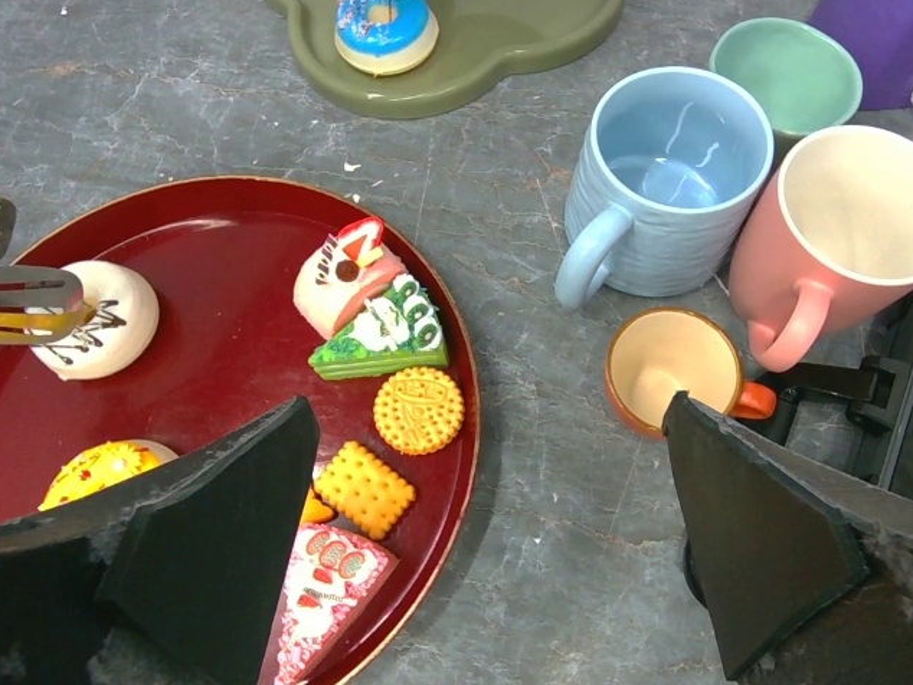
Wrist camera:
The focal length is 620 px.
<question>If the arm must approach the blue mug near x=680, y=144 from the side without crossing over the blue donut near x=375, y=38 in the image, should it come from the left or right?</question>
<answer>right</answer>
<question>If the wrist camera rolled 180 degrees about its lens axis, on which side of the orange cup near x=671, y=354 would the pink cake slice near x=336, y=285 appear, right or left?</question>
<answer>right</answer>
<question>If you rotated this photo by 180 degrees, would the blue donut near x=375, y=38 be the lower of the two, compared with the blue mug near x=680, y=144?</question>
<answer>yes</answer>
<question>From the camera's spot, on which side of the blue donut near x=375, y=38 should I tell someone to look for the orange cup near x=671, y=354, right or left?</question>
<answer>right</answer>
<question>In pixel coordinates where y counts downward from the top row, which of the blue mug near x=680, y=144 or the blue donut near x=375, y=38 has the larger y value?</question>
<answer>the blue mug</answer>
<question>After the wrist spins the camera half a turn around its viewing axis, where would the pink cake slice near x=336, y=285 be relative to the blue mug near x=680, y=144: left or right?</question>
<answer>right</answer>
